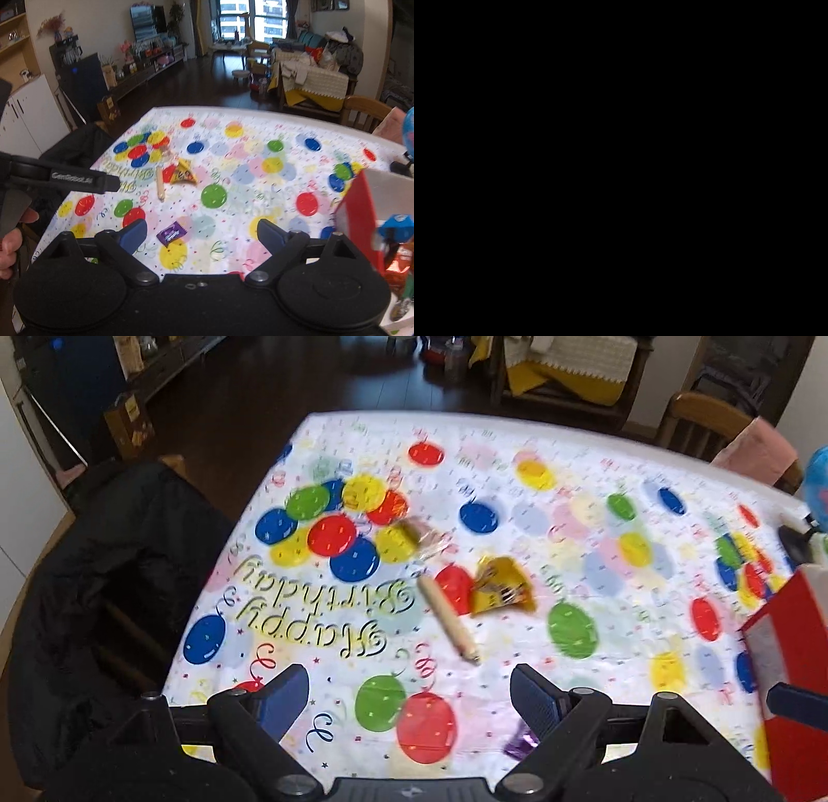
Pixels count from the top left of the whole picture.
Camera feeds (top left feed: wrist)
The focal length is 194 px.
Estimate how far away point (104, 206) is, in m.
0.338
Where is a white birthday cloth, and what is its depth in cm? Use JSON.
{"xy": [233, 160], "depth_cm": 39.2}
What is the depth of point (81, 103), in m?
1.773
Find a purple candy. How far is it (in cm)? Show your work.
Location: (170, 233)
Endpoints: (160, 242), (182, 226)
Apparent span = √((182 − 160)² + (242 − 226)²) = 27 px
Physical span ≈ 4.2 cm
Distance = focal length × physical span ÷ apparent span = 194 × 4.2 ÷ 27 = 30.2 cm
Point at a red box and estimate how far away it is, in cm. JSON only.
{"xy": [362, 215], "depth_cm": 17.9}
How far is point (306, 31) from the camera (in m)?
2.819
